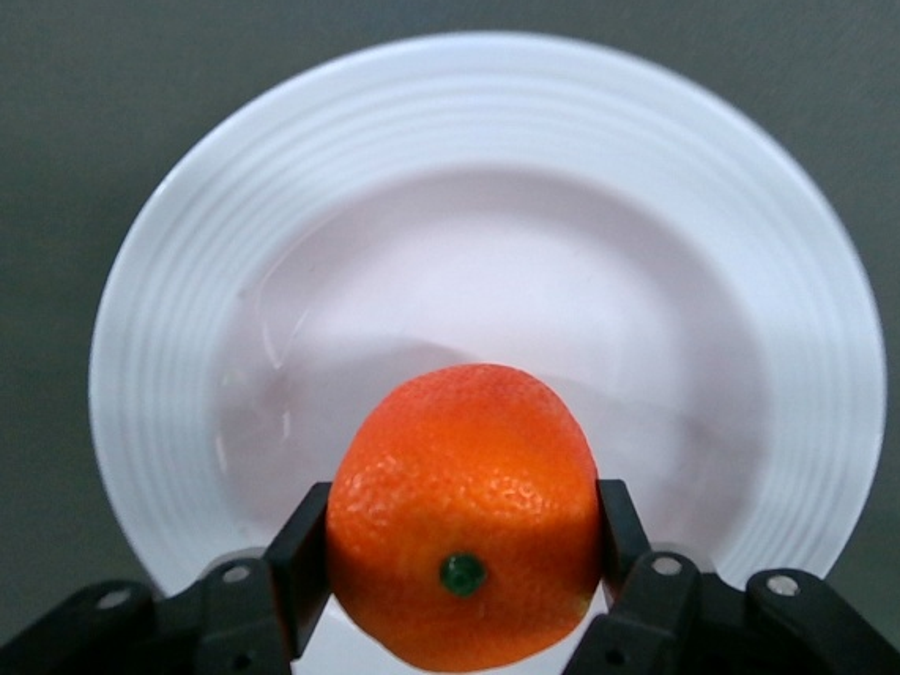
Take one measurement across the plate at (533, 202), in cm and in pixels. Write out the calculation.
True size ≈ 22.0 cm
Edges: (99, 315), (874, 306)
Size in the image = √((874 - 99)² + (315 - 306)²) = 775 px
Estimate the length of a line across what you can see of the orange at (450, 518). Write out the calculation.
True size ≈ 5.9 cm
Edges: (327, 518), (598, 518)
Size in the image = 598 - 327 = 271 px
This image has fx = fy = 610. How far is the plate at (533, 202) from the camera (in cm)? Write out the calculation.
Distance = focal length × true size / size in the image = 610 × 22.0 / 775 = 17.3 cm
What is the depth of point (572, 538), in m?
0.13
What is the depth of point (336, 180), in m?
0.17
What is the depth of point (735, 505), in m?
0.19
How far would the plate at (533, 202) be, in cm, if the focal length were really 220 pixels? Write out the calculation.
Distance = focal length × true size / size in the image = 220 × 22.0 / 775 = 6.2 cm
